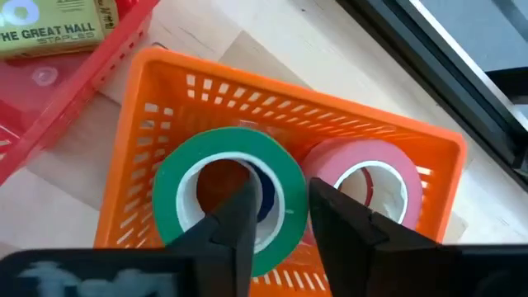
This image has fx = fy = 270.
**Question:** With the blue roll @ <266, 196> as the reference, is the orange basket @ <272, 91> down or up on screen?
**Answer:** up

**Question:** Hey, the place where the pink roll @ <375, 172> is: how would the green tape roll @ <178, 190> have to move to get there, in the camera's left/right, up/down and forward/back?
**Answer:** 8.8 cm to the right, 0.3 cm up, 3.4 cm forward

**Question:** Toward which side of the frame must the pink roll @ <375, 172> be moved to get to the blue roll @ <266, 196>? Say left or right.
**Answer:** left

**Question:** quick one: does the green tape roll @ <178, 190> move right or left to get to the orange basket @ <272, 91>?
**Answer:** right

